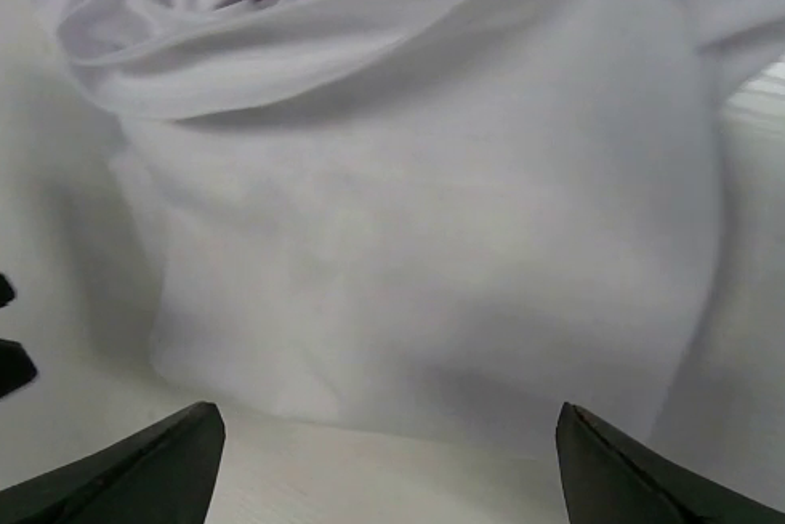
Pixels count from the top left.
<question>What's the distance between the gripper's fingertips and the white cloth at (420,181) (inches)? Digits only.</question>
<answer>4.2</answer>
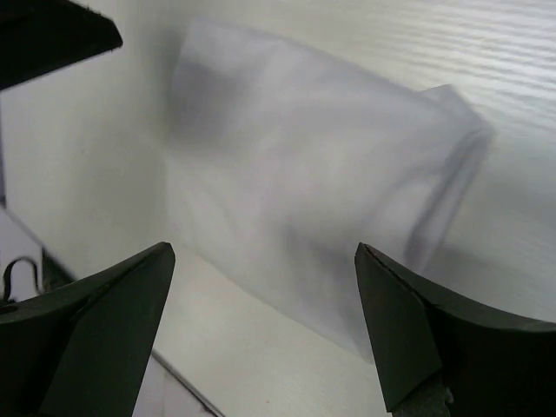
<question>What's the distance between the gripper's fingertips and the white cloth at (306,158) (inches)? Digits only.</question>
<answer>4.9</answer>
